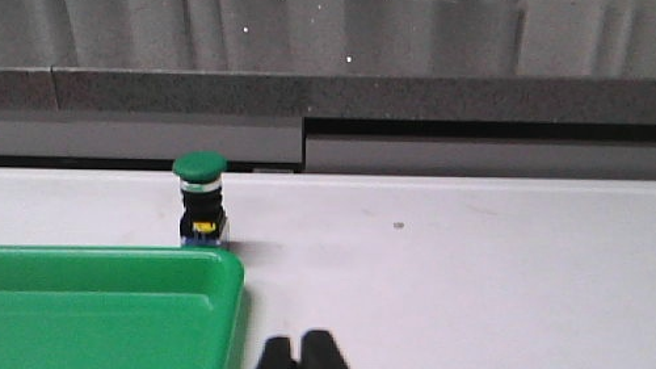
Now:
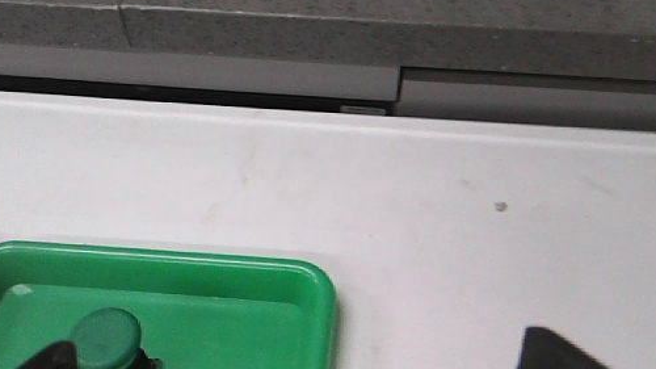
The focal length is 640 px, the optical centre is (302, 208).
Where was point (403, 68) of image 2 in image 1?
[305, 124]
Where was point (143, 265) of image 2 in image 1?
[52, 261]
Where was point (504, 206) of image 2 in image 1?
[401, 225]
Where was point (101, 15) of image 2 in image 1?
[34, 77]
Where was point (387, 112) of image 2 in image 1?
[295, 171]
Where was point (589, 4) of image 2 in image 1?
[453, 66]
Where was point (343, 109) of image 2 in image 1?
[255, 170]
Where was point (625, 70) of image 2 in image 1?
[489, 113]
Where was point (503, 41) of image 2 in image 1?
[386, 90]
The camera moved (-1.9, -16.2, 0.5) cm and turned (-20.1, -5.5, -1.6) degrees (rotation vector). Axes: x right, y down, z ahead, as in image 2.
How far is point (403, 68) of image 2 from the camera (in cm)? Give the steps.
In image 1: (305, 124)
Lens distortion: small
Corrected for the turn = (305, 124) rotated by (20.1, 5.5, 1.6) degrees = (377, -127)
Disparity in y = -127 − 68 = -195 px
Pixels from centre = -127 − 208 = -335 px
Depth = (focal length × move down − pixels from centre × move ahead) ÷ disparity = (640 × (-16.2) − (-335) × 0.5) ÷ (-195) = (-10368 − (-167.5)) ÷ (-195) = -10200.5 ÷ (-195) = 52.3 cm
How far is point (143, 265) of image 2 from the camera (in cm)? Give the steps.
In image 1: (52, 261)
Lens distortion: small
Corrected for the turn = (52, 261) rotated by (20.1, 5.5, 1.6) degrees = (115, 28)
Disparity in y = 28 − 265 = -237 px
Pixels from centre = 28 − 208 = -180 px
Depth = (focal length × move down − pixels from centre × move ahead) ÷ disparity = (640 × (-16.2) − (-180) × 0.5) ÷ (-237) = (-10368 − (-90)) ÷ (-237) = -10278 ÷ (-237) = 43.4 cm
